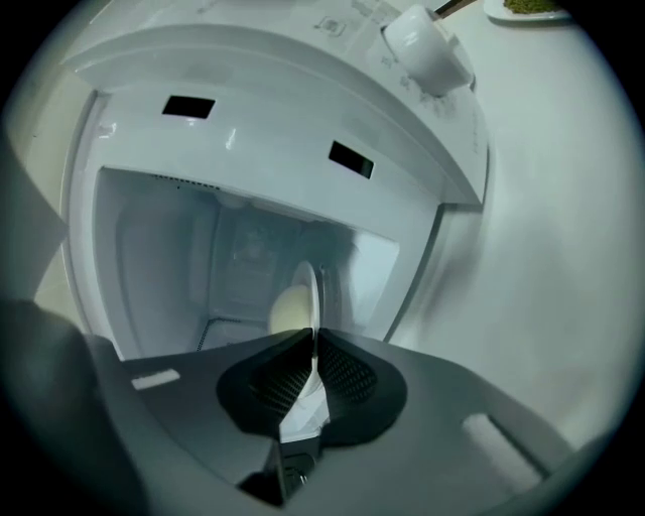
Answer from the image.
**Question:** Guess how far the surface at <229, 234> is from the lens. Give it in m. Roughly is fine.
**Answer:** 0.29 m.

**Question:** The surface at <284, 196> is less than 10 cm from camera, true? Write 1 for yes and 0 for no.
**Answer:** 1

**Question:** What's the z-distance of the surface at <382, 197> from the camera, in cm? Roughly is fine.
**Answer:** 8 cm.

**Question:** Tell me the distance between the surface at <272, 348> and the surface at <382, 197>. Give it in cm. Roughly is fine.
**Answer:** 10 cm.

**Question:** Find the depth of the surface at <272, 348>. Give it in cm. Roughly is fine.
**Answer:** 8 cm.

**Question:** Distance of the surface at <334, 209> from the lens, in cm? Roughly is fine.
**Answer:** 7 cm.

